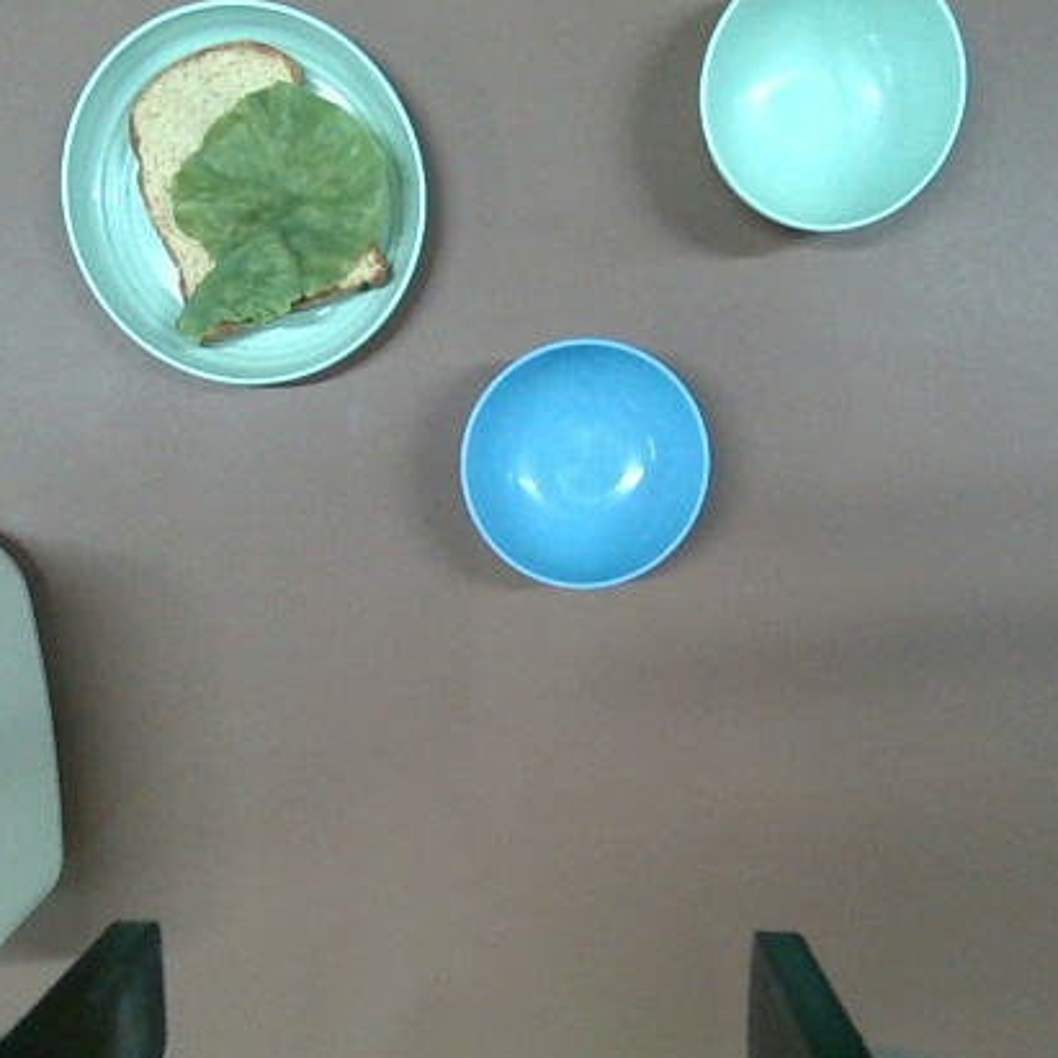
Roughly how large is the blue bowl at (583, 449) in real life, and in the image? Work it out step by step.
Actual size ~ 13.7 cm
Edges: (585, 338), (585, 588)
Apparent size = 588 - 338 = 250 px
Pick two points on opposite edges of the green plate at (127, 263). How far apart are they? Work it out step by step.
Actual size ~ 20.0 cm
Edges: (63, 193), (426, 193)
Apparent size = 426 - 63 = 363 px
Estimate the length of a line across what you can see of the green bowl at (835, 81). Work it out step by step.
Actual size ~ 13.4 cm
Edges: (701, 105), (964, 105)
Apparent size = 964 - 701 = 263 px
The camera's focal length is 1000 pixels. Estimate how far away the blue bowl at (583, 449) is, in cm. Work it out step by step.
Depth = focal length * actual size / apparent size = 1000 * 13.7 / 250 = 54.8 cm
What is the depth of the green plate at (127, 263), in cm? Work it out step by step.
Depth = focal length * actual size / apparent size = 1000 * 20.0 / 363 = 55.1 cm
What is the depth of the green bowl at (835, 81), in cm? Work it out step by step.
Depth = focal length * actual size / apparent size = 1000 * 13.4 / 263 = 51.0 cm
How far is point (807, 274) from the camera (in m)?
0.576
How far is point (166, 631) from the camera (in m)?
0.622
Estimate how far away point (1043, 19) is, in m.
0.546
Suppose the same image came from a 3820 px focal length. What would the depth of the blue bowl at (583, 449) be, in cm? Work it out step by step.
Depth = focal length * actual size / apparent size = 3820 * 13.7 / 250 = 209.3 cm
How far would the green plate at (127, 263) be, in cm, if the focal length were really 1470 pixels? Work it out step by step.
Depth = focal length * actual size / apparent size = 1470 * 20.0 / 363 = 81.0 cm
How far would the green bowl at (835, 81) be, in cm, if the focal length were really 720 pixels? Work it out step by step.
Depth = focal length * actual size / apparent size = 720 * 13.4 / 263 = 36.7 cm
